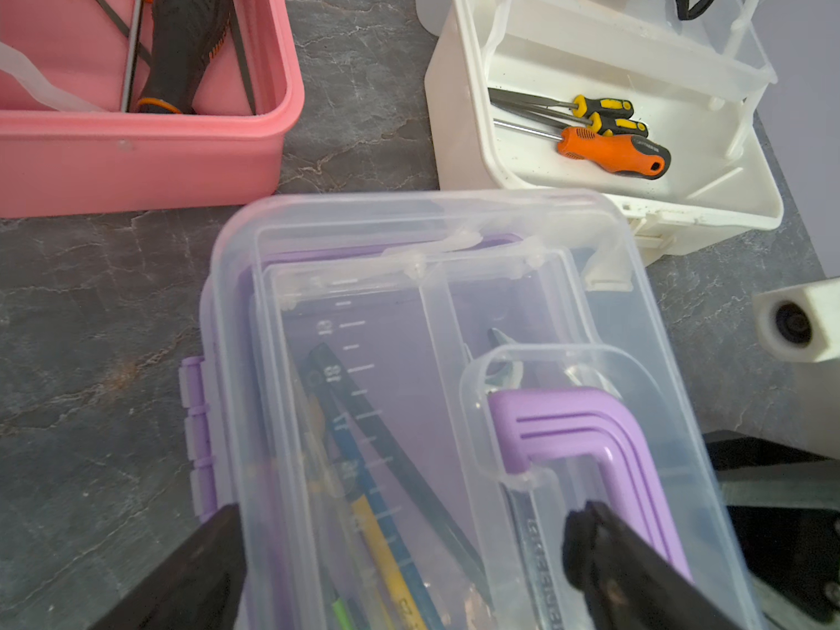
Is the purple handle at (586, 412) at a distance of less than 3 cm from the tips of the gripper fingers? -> No
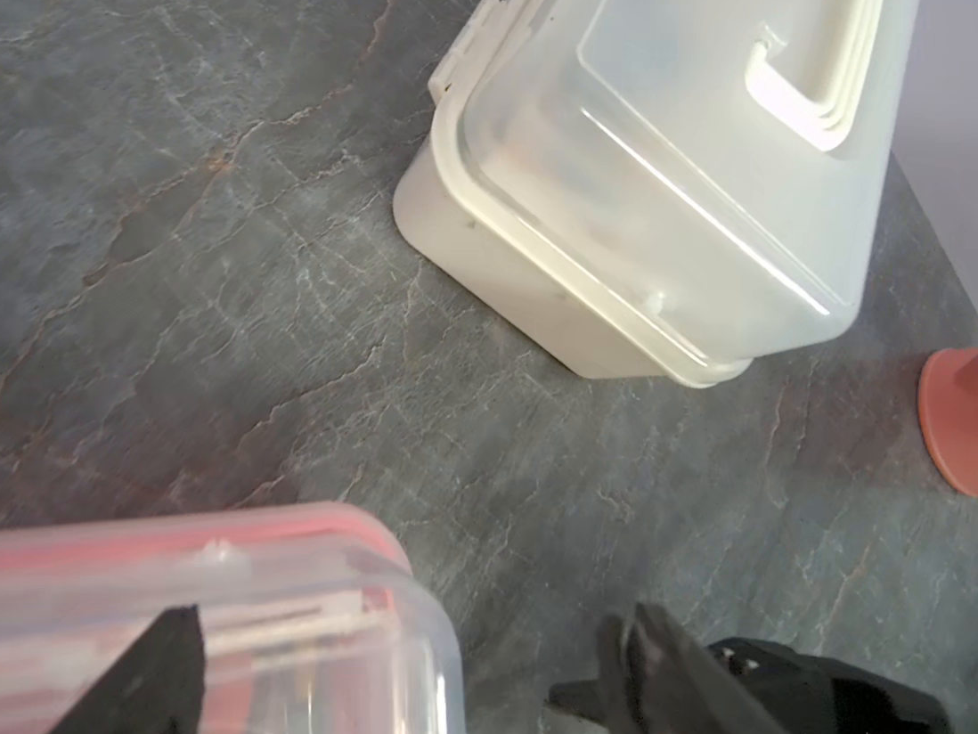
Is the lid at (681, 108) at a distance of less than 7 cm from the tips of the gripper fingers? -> No
